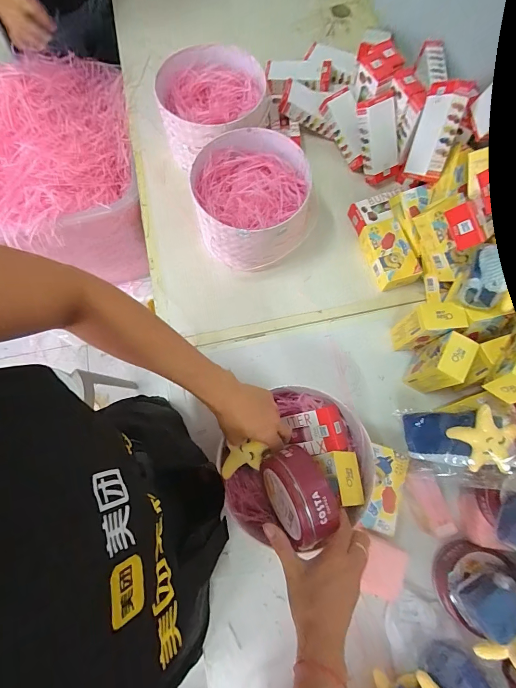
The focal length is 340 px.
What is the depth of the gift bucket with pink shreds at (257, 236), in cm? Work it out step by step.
Edges: (251, 128), (251, 271)
Real size ~ 28.3 cm
Apparent size = 271 - 128 = 143 px
Distance from the camera = focal length * real size / apparent size = 340 * 28.3 / 143 = 67.3 cm
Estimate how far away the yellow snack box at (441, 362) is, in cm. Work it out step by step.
Edges: (455, 331), (427, 393)
Real size ~ 11.6 cm
Apparent size = sqrt((455 - 427)**2 + (393 - 331)**2) = 68 px
Distance from the camera = focal length * real size / apparent size = 340 * 11.6 / 68 = 58.0 cm
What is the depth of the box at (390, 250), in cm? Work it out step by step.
Edges: (375, 222), (404, 285)
Real size ~ 14.2 cm
Apparent size = sqrt((404 - 375)**2 + (285 - 222)**2) = 69 px
Distance from the camera = focal length * real size / apparent size = 340 * 14.2 / 69 = 70.0 cm
